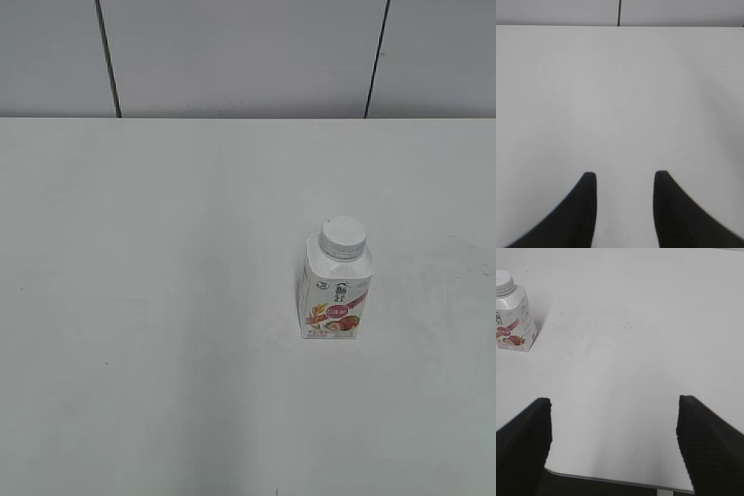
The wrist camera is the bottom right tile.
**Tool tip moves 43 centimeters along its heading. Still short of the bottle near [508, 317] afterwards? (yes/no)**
no

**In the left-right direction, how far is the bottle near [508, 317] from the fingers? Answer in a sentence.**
The side-to-side move that centers the gripper on the bottle near [508, 317] is 6.0 inches left.

